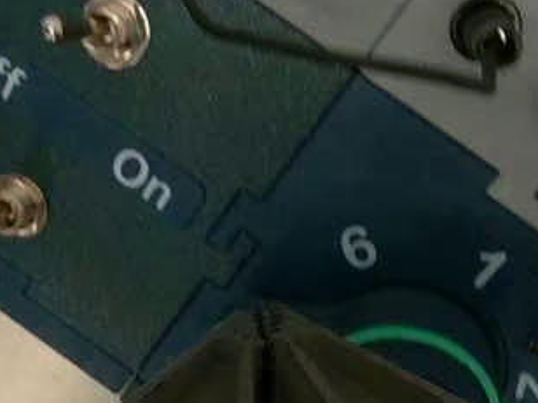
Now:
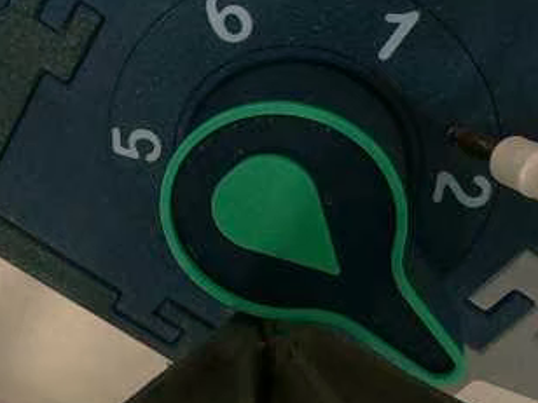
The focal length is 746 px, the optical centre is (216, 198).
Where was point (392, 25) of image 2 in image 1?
[485, 262]
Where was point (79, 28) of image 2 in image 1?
[239, 249]
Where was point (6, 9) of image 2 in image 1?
[183, 231]
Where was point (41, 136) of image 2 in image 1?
[196, 327]
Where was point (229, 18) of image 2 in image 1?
[359, 249]
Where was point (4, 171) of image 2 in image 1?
[161, 352]
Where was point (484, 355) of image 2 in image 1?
out of view
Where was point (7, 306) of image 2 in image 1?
out of view
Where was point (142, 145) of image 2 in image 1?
hidden
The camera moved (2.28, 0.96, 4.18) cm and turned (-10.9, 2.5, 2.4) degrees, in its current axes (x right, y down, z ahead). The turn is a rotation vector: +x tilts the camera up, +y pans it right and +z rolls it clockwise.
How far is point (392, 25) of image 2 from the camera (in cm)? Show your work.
In image 1: (485, 262)
Lens distortion: small
Corrected for the turn = (485, 262) rotated by (10.9, -2.5, -2.4) degrees = (449, 109)
Parallax in y = 109 - 25 = 84 px
Pixels from centre = 109 - 198 = -89 px
Depth = (focal length * move down - pixels from centre * move ahead) / parallax = (746 * 0.96 - (-89) * 4.18) / 84 = (716.16 - (-372.02)) / 84 = 1088.18 / 84 = 13.0 cm
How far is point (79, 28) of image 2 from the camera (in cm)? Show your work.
In image 1: (239, 249)
Lens distortion: small
Corrected for the turn = (239, 249) rotated by (10.9, -2.5, -2.4) degrees = (206, 106)
Parallax in x = 206 - 79 = 127 px
Pixels from centre = 206 - 216 = -10 px
Depth = (focal length * move right - pixels from centre * move ahead) / parallax = (746 * 2.28 - (-10) * 4.18) / 127 = (1700.88 - (-41.8)) / 127 = 1742.68 / 127 = 13.7 cm
